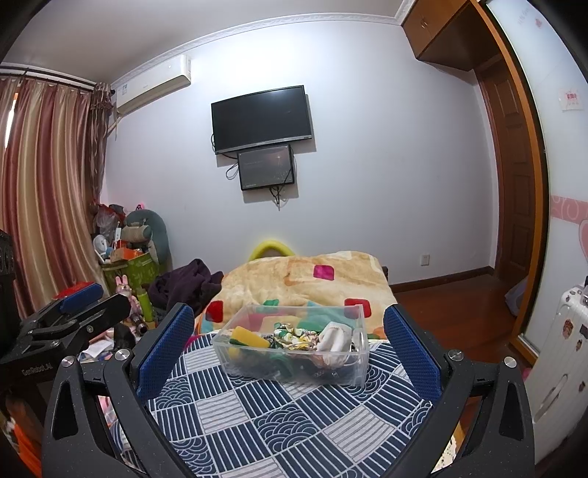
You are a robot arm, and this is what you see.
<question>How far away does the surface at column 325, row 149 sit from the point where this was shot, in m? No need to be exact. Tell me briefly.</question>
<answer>About 1.5 m from the camera.</answer>
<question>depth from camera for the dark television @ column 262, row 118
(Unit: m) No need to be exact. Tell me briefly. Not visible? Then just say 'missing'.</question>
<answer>It's 1.4 m away.</answer>
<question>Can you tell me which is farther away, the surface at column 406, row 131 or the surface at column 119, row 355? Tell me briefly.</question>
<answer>The surface at column 406, row 131 is further.</answer>
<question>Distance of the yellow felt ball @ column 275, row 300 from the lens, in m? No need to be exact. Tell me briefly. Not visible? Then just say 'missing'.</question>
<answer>missing</answer>
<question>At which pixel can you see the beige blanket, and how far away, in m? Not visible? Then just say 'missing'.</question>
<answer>column 309, row 279, 0.8 m</answer>
